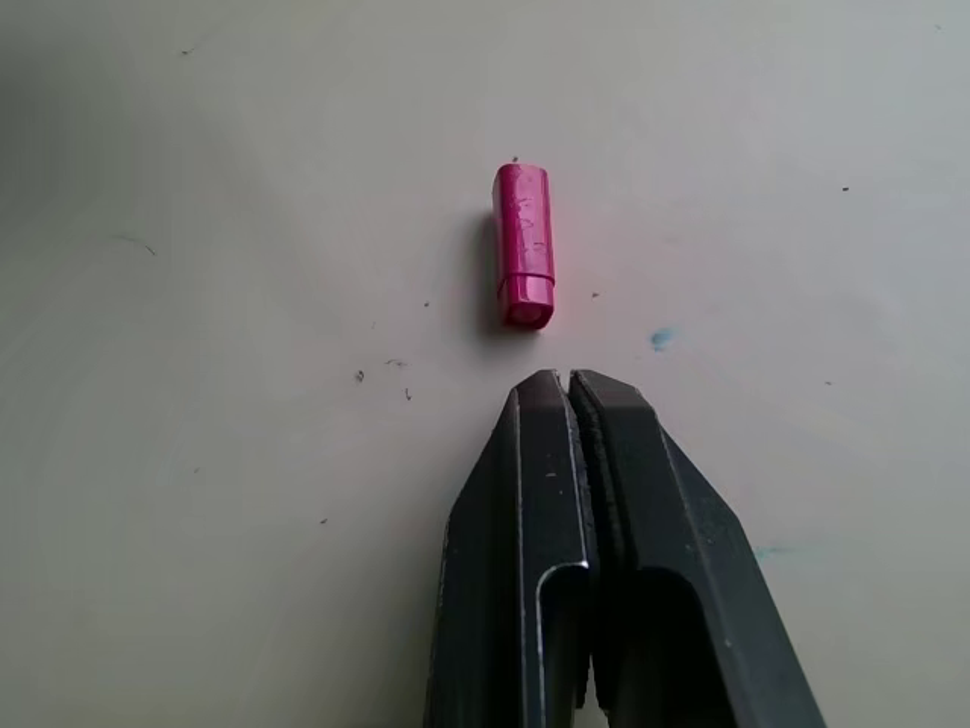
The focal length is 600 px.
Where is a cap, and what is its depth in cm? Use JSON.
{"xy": [522, 241], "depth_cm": 10.9}
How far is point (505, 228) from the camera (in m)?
0.111
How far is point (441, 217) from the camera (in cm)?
12.7
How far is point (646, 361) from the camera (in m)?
0.112
